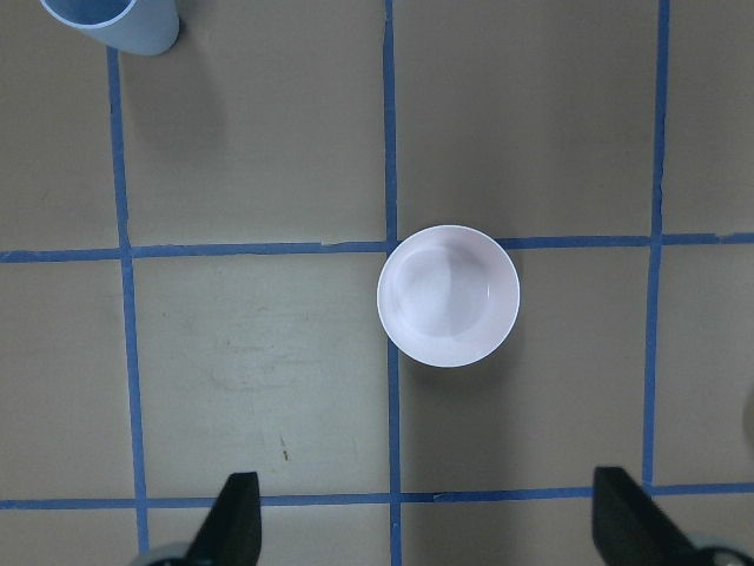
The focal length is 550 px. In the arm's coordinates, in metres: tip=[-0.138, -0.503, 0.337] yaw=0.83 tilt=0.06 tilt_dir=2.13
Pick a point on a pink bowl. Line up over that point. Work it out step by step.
Pink bowl: at (448, 295)
Going straight down, the gripper lands at: (392, 334)
Error right in the image ≈ 0.052 m
Error up in the image ≈ 0.029 m
Image right, in the arm's axes = (cos(yaw), sin(yaw)) = (cos(0.83), sin(0.83)) = (0.675, 0.738)
Image up, in the arm's axes = (-sin(yaw), cos(yaw)) = (-0.738, 0.675)
Move = error right * image right + error up * image up = 0.052 * (0.675, 0.738) + 0.029 * (-0.738, 0.675) = (0.014, 0.058) m
Goal = tip + move = (-0.138, -0.503) + (0.014, 0.058) = (-0.124, -0.445) m
Distance to move = sqrt(0.014^2 + 0.058^2) = 0.060 m
Lined up before the move (within 0.02 m)? 0.060 >= 0.02, so no
